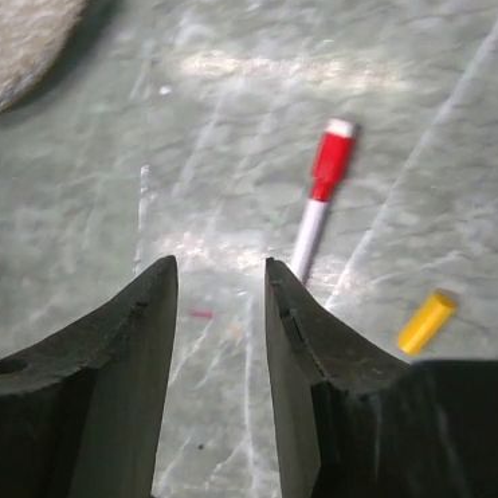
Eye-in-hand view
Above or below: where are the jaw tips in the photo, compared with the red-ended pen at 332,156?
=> Below.
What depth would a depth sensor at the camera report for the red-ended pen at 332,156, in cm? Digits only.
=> 25.2
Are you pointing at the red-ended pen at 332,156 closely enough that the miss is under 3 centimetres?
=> Nope.
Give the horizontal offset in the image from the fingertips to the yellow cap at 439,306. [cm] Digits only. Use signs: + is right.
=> 9.7
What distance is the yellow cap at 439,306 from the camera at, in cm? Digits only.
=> 24.0
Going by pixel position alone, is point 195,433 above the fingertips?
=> Nope.
